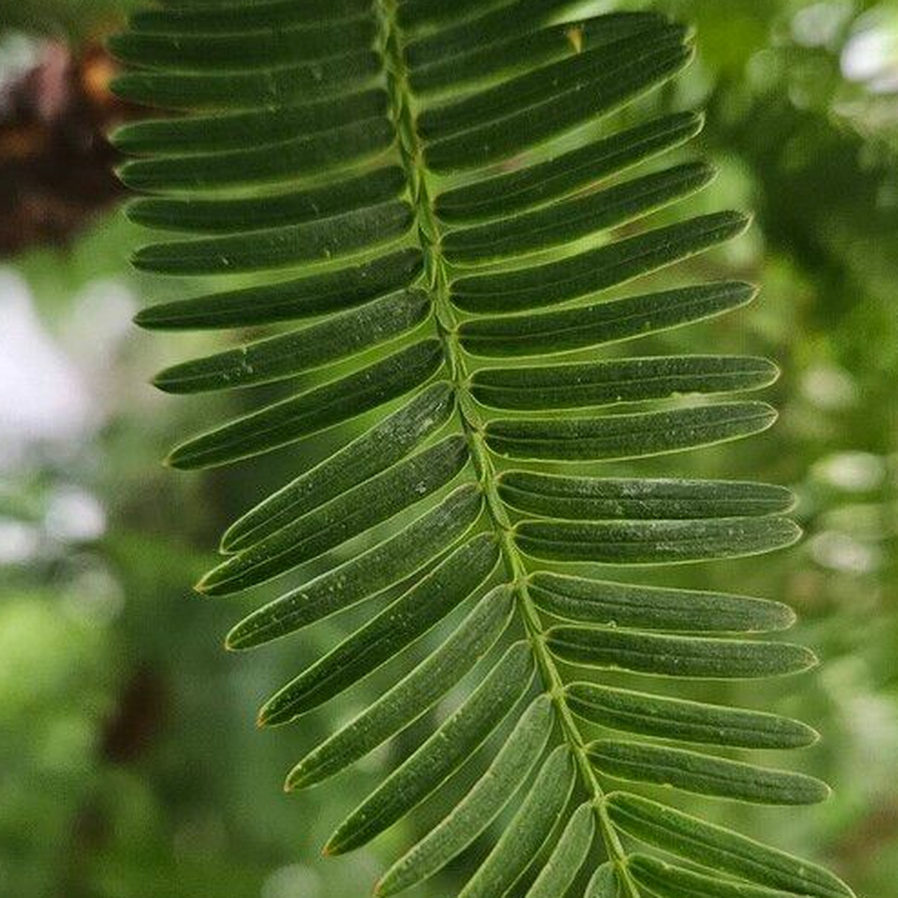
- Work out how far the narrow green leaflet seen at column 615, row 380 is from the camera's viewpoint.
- 119 millimetres, roughly.
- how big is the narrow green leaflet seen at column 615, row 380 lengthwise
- Approximately 20 millimetres.
